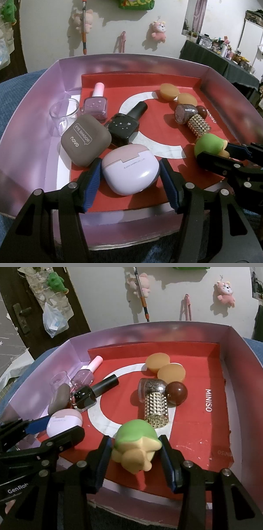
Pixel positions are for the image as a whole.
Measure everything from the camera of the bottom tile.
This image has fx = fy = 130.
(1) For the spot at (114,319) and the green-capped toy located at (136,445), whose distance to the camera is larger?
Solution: I'd go with the spot at (114,319).
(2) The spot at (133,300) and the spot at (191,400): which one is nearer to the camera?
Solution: The spot at (191,400) is nearer the lens.
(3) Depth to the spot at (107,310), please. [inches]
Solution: 45.6 inches or so.
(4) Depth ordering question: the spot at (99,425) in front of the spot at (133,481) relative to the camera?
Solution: no
